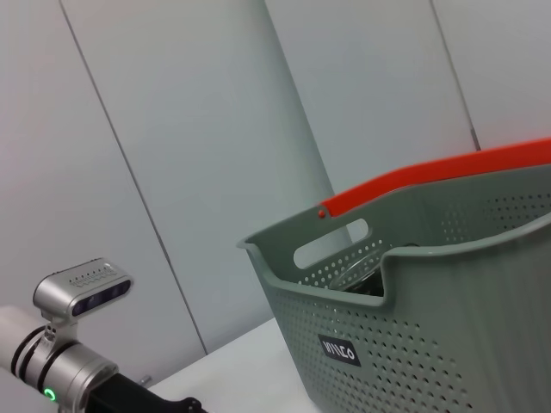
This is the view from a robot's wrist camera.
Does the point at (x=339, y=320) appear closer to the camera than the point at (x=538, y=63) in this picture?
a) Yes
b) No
a
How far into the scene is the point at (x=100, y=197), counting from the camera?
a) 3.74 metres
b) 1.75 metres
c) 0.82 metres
c
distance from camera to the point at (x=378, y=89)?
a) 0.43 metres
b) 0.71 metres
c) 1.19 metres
b
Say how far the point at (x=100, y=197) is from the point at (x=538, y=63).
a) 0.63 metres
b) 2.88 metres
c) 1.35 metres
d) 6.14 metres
a
